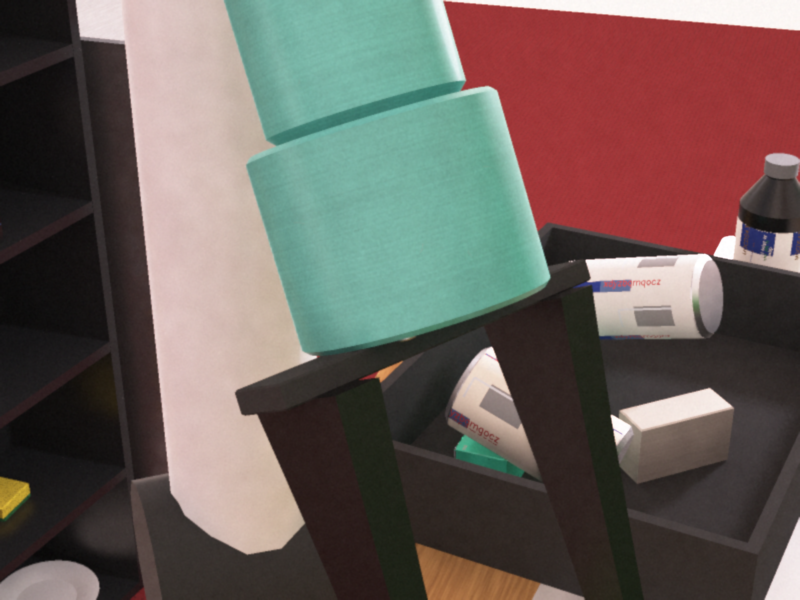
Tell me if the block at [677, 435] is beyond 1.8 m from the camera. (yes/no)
No
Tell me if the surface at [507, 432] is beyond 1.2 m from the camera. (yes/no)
No
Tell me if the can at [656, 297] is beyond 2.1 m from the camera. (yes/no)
No
